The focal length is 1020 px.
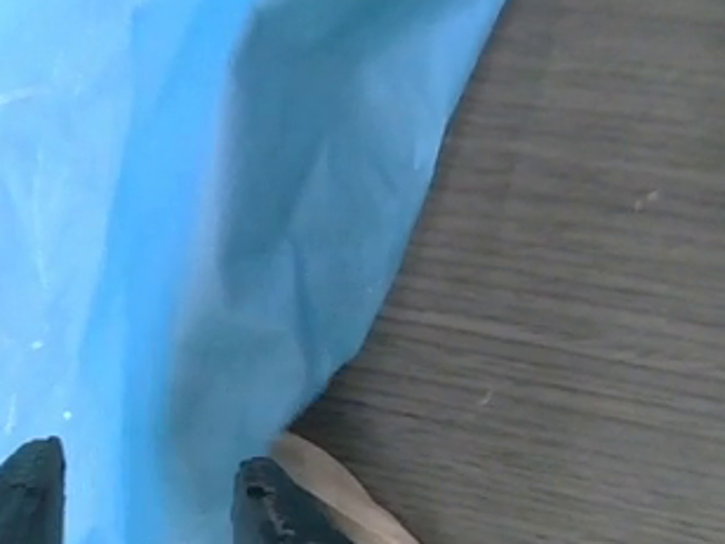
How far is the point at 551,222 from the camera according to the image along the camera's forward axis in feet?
0.698

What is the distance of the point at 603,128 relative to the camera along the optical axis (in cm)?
21.2

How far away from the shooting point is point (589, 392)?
0.210 metres

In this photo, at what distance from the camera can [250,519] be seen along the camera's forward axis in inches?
5.01

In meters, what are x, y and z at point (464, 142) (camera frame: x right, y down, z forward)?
(0.019, -0.025, 0.215)

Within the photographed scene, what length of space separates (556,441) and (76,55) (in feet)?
0.388

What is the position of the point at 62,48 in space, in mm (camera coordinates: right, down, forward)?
(-53, -39, 175)

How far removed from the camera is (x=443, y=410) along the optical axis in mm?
213

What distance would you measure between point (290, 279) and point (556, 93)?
0.067 m

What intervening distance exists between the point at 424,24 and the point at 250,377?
72 mm

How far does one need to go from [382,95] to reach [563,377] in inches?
2.62

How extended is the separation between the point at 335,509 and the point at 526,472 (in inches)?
1.52

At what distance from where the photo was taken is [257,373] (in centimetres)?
18.4

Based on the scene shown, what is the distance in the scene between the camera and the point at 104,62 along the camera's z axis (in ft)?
0.572

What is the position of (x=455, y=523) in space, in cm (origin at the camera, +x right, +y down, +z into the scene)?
(1.8, 5.2, 21.2)

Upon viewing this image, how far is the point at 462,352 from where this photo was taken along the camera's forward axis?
21.4cm

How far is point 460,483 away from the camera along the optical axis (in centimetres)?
21.2
